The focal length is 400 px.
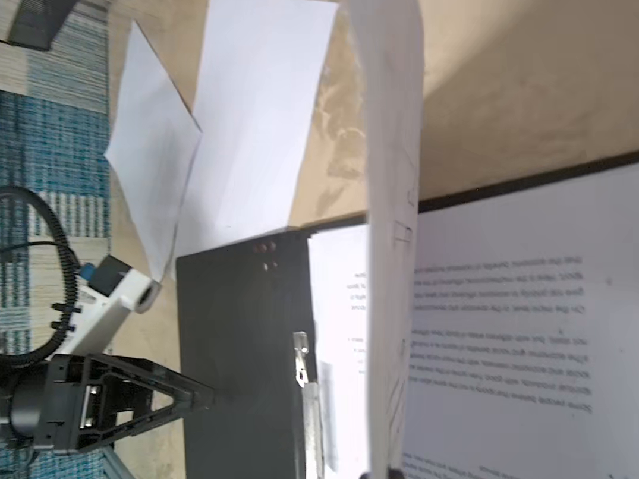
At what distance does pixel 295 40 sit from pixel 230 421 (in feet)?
1.060

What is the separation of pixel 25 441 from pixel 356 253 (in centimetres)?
30.0

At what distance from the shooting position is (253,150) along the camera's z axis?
14.63 inches

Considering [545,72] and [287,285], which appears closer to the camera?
[545,72]

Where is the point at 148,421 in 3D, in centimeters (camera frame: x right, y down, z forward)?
(-14.4, 14.8, 36.3)

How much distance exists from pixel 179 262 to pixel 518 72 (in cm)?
41.7

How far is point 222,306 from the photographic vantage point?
412 millimetres

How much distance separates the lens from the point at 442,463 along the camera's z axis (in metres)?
0.205

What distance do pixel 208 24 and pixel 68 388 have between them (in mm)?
341

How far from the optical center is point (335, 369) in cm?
27.5

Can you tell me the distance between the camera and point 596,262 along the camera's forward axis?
0.151 metres

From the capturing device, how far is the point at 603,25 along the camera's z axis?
0.155 m

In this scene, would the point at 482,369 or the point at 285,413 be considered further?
the point at 285,413

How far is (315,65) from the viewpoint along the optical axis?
30.3cm

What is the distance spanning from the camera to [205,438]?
17.43 inches

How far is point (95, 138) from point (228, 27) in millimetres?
499

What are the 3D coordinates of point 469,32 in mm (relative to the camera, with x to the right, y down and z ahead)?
(78, -99, 204)

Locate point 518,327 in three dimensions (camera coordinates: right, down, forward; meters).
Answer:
(0.094, 0.039, 0.176)

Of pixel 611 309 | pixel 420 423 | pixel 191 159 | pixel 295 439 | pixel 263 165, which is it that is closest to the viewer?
pixel 611 309

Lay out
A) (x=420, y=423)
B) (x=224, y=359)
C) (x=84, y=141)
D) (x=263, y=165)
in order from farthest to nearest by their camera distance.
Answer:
(x=84, y=141)
(x=224, y=359)
(x=263, y=165)
(x=420, y=423)

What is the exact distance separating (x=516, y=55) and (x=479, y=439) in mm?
177

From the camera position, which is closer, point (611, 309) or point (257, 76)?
point (611, 309)

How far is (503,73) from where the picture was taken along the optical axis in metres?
0.189
